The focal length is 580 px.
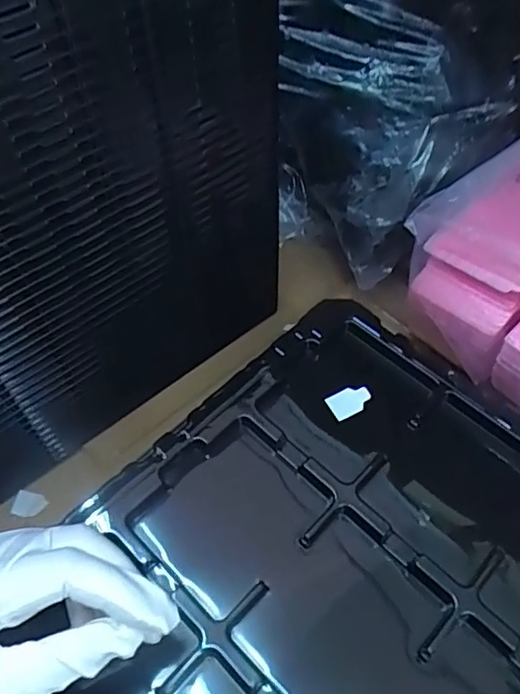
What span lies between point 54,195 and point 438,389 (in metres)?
0.258

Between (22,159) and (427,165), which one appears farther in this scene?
(427,165)

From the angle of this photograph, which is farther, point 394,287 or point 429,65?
point 394,287

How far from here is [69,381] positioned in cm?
39.7

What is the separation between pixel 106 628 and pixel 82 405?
0.204 metres

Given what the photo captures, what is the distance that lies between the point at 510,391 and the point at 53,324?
1.039 feet

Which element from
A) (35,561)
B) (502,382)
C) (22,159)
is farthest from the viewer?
(502,382)

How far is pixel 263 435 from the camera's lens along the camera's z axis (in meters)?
0.365

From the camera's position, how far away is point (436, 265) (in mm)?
418

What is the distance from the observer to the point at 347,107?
46.3 centimetres

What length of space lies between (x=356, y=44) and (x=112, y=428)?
0.359 meters

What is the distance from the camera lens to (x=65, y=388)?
39.8 centimetres

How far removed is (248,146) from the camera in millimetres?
394

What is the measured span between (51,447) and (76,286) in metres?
0.139

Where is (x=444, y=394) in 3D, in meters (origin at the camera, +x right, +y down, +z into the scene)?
(0.120, 0.031, 0.375)

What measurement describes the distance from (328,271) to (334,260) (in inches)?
0.44

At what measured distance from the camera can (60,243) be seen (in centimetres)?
31.5

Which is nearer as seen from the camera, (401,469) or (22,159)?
(22,159)

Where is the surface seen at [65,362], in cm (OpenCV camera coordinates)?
(-12.9, 1.0, 38.2)

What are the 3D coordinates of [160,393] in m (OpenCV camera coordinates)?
(-0.082, 0.038, 0.470)

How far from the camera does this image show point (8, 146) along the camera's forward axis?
264mm

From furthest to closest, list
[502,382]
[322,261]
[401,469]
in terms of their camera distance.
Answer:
1. [401,469]
2. [322,261]
3. [502,382]

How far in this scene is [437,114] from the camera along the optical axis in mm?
450
